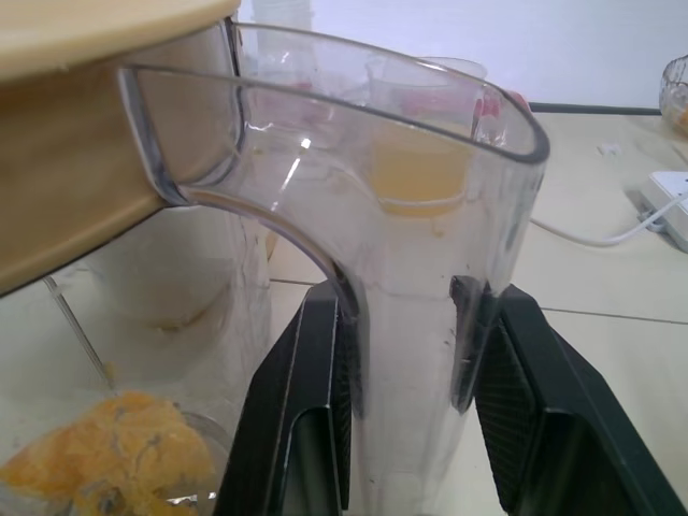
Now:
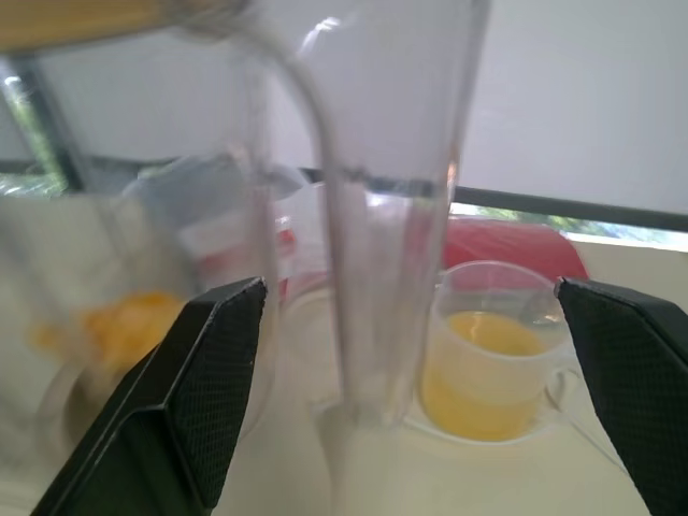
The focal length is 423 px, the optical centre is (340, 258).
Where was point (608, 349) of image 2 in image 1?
on the gripper
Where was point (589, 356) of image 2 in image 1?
on the gripper
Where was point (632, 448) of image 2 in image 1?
on the gripper
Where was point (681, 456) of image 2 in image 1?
on the gripper
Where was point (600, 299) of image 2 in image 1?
on the gripper
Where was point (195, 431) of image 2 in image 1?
on the gripper
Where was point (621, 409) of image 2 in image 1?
on the gripper
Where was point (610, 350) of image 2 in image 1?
on the gripper
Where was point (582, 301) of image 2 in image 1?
on the gripper
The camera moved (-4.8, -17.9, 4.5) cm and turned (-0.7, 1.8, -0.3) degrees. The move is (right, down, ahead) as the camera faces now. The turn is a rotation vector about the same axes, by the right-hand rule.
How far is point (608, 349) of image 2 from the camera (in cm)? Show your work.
In image 1: it moves with the camera, so can't triangulate
Depth by eye ≈ 8.2 cm
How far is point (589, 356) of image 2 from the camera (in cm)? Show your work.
In image 1: it moves with the camera, so can't triangulate
Depth by eye ≈ 8.9 cm
